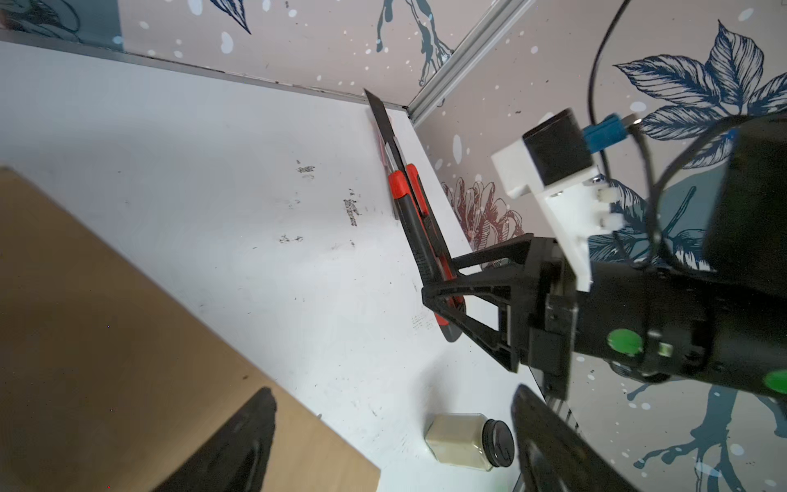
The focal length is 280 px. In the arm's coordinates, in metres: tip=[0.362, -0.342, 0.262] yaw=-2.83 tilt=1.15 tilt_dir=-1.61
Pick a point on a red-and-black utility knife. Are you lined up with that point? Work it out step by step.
Red-and-black utility knife: at (411, 203)
Where the gripper would land if lowered vertically: (294, 412)
Offset right in the picture ~ 0.045 m
Offset up in the picture ~ 0.123 m
Picture right, in the arm's axes = (cos(yaw), sin(yaw)) = (cos(-2.83), sin(-2.83)) = (-0.952, -0.307)
Picture up, in the arm's axes = (-sin(yaw), cos(yaw)) = (0.307, -0.952)
Move = offset right * picture right + offset up * picture up = 0.045 * (-0.952, -0.307) + 0.123 * (0.307, -0.952) = (-0.005, -0.131) m
New position = tip + move = (0.362, -0.342) + (-0.005, -0.131) = (0.357, -0.473) m
Length of the move = sqrt((-0.005)**2 + (-0.131)**2) = 0.131 m
Lined up (within 0.02 m)? 0.131 >= 0.02, so no
